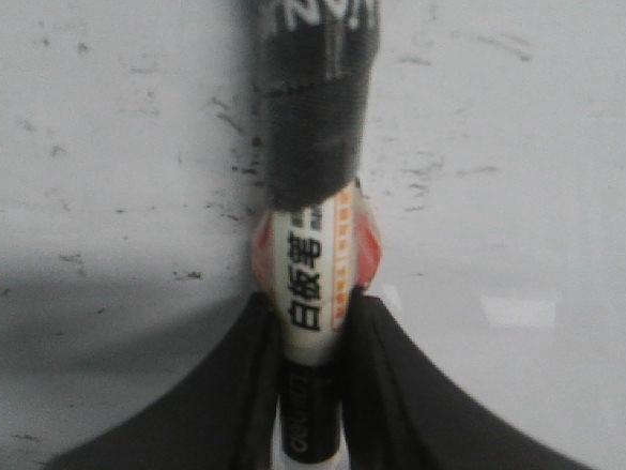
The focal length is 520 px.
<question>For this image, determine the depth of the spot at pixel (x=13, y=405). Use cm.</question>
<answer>approx. 15.9 centimeters</answer>
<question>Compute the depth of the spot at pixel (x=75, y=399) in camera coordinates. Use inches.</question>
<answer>approx. 6.2 inches</answer>
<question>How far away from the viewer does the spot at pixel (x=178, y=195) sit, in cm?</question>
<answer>approx. 12.5 centimeters</answer>
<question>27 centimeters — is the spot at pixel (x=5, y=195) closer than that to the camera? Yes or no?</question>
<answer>yes</answer>
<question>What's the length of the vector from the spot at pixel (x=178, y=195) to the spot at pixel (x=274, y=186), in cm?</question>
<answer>approx. 3.5 centimeters</answer>
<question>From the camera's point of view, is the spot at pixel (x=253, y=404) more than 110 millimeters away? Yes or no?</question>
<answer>no</answer>
